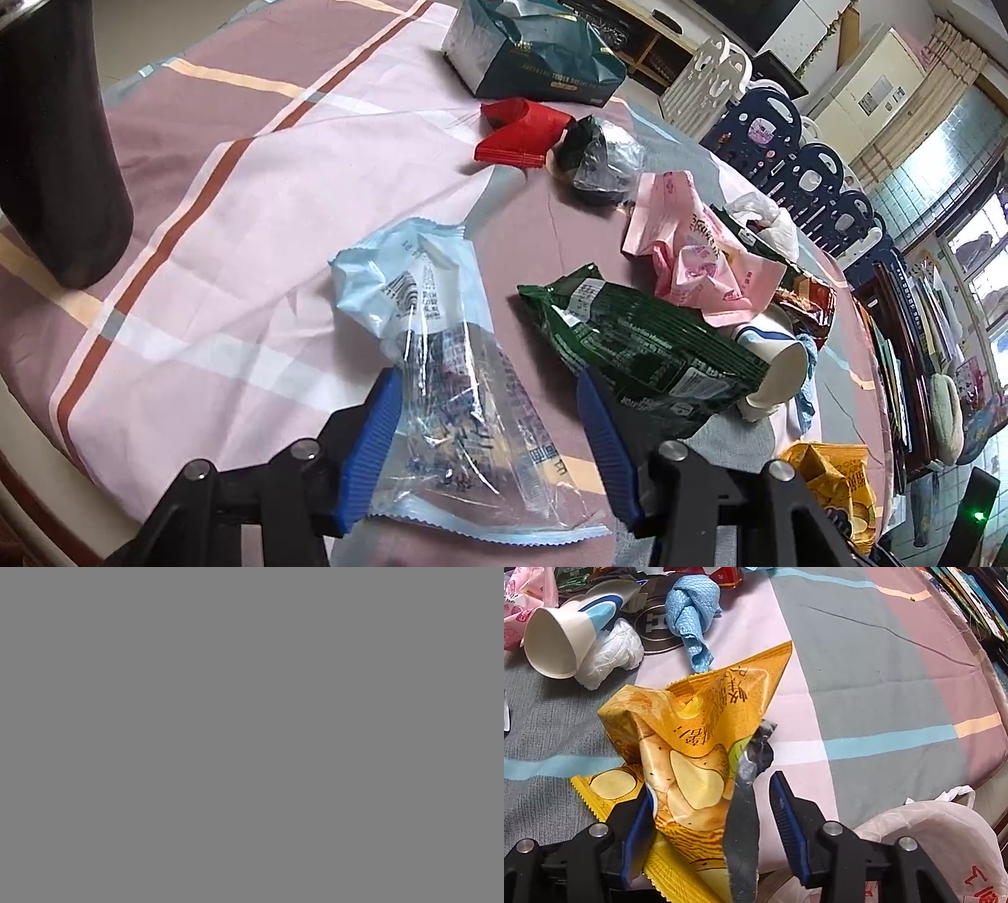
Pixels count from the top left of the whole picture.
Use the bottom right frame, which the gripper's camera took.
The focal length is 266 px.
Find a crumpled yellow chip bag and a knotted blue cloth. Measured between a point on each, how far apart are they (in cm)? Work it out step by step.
Crumpled yellow chip bag: pixel (695, 734), depth ≈ 11.6 cm
Knotted blue cloth: pixel (693, 609), depth ≈ 19.4 cm
Offset in the image plane ≈ 8.9 cm
Depth offset = 19.4 − 11.6 = 7.8 cm
Total distance = √(offset in the image plane² + depth offset²) = √(8.9² + 7.8²) = 11.8 cm
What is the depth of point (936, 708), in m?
0.188
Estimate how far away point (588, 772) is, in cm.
15.3
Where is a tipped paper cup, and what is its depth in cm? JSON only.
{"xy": [557, 643], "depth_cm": 14.8}
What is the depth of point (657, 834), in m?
0.097
